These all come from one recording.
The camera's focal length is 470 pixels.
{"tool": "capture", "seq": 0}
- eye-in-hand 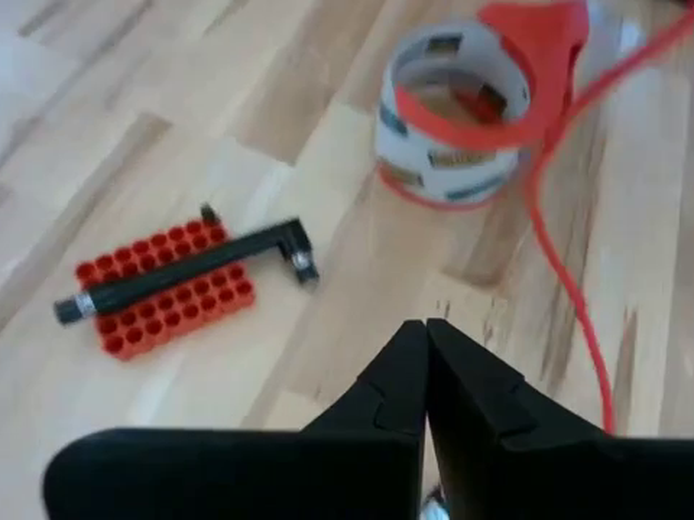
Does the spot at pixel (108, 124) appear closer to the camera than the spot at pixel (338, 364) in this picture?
No
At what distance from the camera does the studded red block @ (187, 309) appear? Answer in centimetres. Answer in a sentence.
The studded red block @ (187, 309) appears at a camera distance of 20.4 centimeters.
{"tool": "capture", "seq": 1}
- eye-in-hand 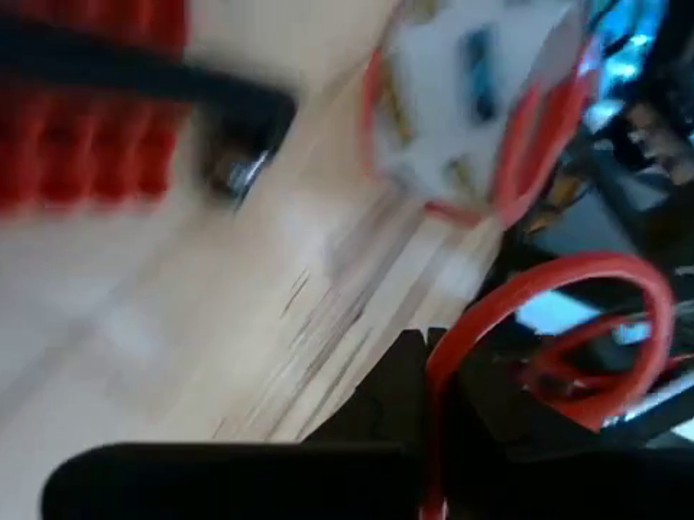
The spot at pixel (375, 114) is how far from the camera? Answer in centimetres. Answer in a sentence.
From the lens, the spot at pixel (375, 114) is about 16.8 centimeters away.
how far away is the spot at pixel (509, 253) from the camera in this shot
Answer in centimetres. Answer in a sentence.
In camera coordinates, the spot at pixel (509, 253) has a depth of 58.4 centimeters.
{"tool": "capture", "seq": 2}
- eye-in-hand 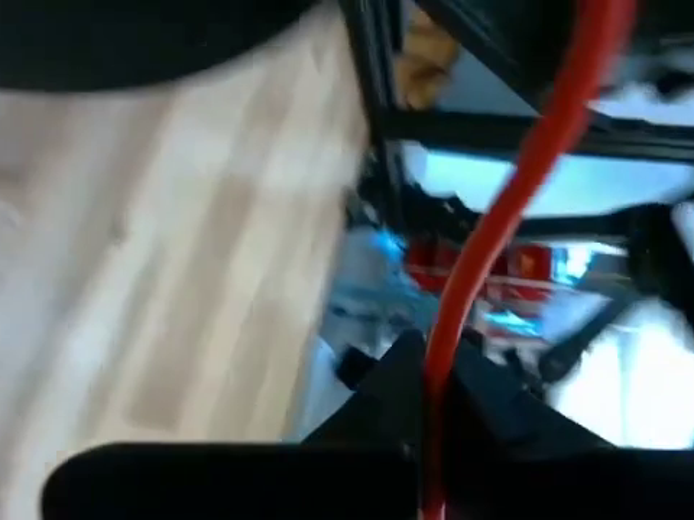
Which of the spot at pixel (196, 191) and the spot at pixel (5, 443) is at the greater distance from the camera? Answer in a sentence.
Of the spot at pixel (196, 191) and the spot at pixel (5, 443), the camera is farther from the spot at pixel (196, 191).
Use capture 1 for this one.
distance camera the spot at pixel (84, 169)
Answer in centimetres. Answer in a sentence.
By my estimate, the spot at pixel (84, 169) is 7.3 centimeters from the camera.
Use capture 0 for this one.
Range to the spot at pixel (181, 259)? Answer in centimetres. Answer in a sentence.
Along the camera's viewing axis, the spot at pixel (181, 259) is 20.6 centimeters out.
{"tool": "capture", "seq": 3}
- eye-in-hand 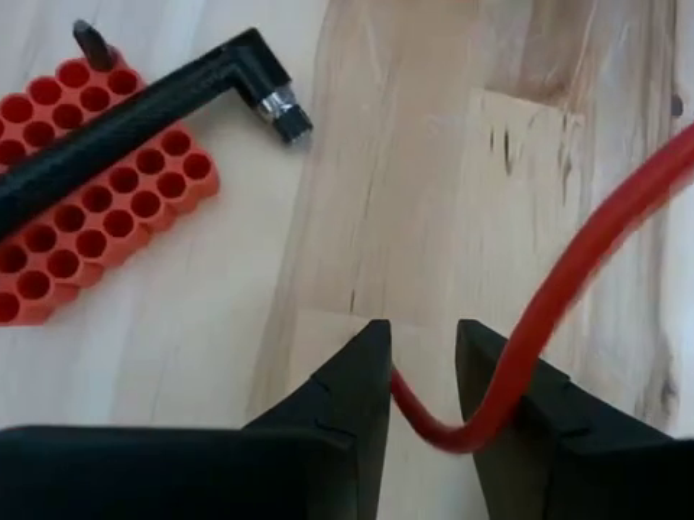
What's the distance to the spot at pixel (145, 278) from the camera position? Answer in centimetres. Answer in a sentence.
The estimated depth of the spot at pixel (145, 278) from the camera is 13.2 centimeters.
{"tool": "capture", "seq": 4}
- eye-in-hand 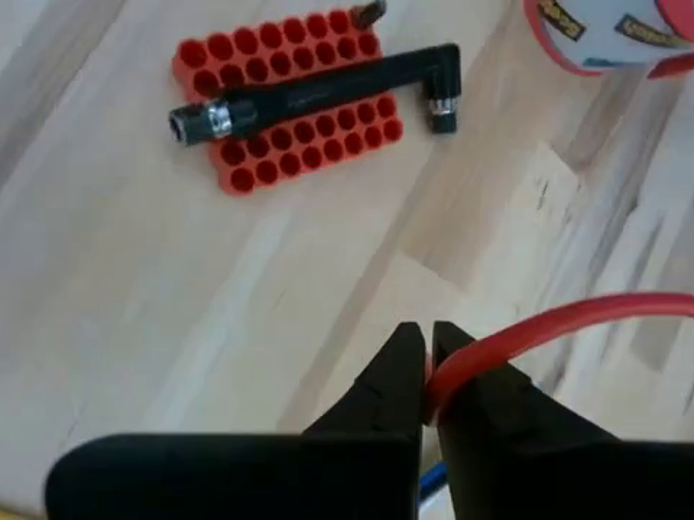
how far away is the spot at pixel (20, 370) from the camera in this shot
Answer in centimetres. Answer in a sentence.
The camera is separated from the spot at pixel (20, 370) by 13.6 centimeters.
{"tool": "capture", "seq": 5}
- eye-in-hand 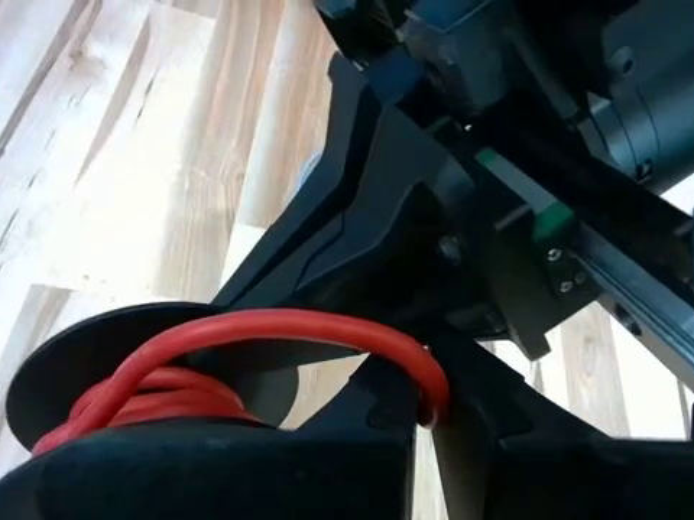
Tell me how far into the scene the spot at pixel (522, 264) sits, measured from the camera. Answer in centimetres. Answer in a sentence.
From where the picture was taken, the spot at pixel (522, 264) is about 8.4 centimeters away.
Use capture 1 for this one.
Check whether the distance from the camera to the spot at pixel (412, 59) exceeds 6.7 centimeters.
Yes
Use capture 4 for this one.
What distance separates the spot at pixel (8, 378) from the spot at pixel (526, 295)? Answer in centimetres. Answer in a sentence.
The 3D distance between the spot at pixel (8, 378) and the spot at pixel (526, 295) comes to 20.3 centimeters.
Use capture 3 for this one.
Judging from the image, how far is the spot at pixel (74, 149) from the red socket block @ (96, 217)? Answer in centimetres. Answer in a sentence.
The segment joining the spot at pixel (74, 149) and the red socket block @ (96, 217) has a length of 1.7 centimeters.
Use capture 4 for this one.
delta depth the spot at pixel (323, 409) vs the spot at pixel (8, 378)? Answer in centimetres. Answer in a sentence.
The difference in camera distance, the spot at pixel (323, 409) minus the spot at pixel (8, 378), is 4.5 centimeters.
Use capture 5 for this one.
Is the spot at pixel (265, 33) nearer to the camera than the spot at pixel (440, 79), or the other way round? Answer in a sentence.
The nearer to the camera, of the spot at pixel (440, 79) and the spot at pixel (265, 33), is the spot at pixel (440, 79).
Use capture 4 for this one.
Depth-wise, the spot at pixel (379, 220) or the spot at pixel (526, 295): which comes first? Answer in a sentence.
From the camera's viewpoint, the closer of the spot at pixel (379, 220) and the spot at pixel (526, 295) is the spot at pixel (379, 220).
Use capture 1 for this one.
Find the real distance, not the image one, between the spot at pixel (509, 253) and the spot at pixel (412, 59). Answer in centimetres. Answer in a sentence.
A string stretched from the spot at pixel (509, 253) to the spot at pixel (412, 59) would measure 47.0 centimeters.
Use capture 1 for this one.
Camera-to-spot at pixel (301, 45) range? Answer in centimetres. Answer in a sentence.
Measured from the camera, the spot at pixel (301, 45) is 12.6 centimeters away.
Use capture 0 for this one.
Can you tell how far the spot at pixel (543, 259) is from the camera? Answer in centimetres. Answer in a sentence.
Looking through the camera, the spot at pixel (543, 259) is about 24.6 centimeters away.
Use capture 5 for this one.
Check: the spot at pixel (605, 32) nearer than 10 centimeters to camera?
Yes
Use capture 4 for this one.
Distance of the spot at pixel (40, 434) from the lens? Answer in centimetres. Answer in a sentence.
In camera coordinates, the spot at pixel (40, 434) has a depth of 14.0 centimeters.
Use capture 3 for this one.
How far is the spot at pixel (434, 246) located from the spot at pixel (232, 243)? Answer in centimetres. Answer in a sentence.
The actual distance between the spot at pixel (434, 246) and the spot at pixel (232, 243) is close to 6.1 centimeters.
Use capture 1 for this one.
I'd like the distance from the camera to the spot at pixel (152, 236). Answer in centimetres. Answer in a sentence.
The picture puts the spot at pixel (152, 236) at a depth of 10.9 centimeters.
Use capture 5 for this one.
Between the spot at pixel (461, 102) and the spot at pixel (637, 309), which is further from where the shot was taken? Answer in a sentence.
Comparing the spot at pixel (461, 102) and the spot at pixel (637, 309), the more distant object is the spot at pixel (461, 102).
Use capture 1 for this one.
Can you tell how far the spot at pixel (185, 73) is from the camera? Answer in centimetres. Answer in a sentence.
The camera sees the spot at pixel (185, 73) at a depth of 7.8 centimeters.
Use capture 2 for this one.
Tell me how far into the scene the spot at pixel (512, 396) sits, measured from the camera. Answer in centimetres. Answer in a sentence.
The camera is separated from the spot at pixel (512, 396) by 6.6 centimeters.
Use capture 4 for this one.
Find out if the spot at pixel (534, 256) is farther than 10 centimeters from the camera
Yes
